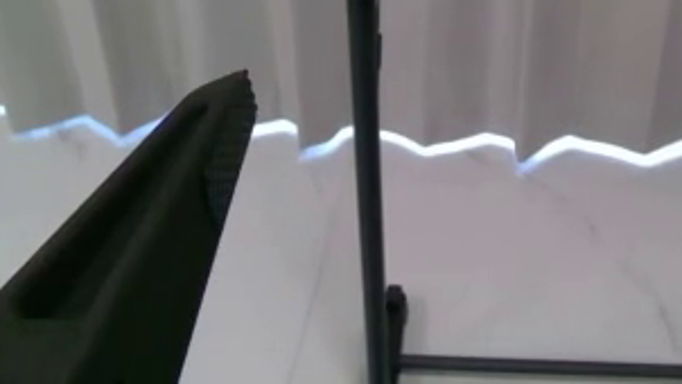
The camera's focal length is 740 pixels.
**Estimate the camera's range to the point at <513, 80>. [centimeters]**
About 134.1 cm.

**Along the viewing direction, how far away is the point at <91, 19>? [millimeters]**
1375 mm or so.

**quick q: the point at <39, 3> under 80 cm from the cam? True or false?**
false

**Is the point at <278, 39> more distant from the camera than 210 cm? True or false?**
false

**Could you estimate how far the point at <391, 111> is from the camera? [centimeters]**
Looks like 140.1 cm.

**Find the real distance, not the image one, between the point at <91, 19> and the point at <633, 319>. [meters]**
Approximately 1.050 m.

